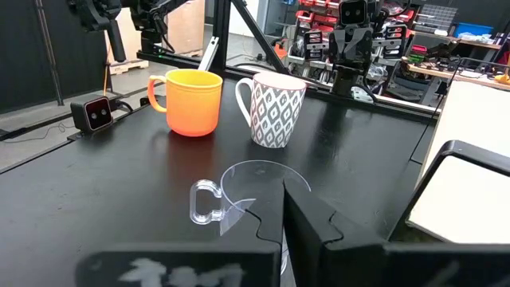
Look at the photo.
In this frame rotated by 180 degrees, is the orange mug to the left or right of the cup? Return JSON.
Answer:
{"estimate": "right"}
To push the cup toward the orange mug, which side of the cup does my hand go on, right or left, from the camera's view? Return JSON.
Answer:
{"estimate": "right"}
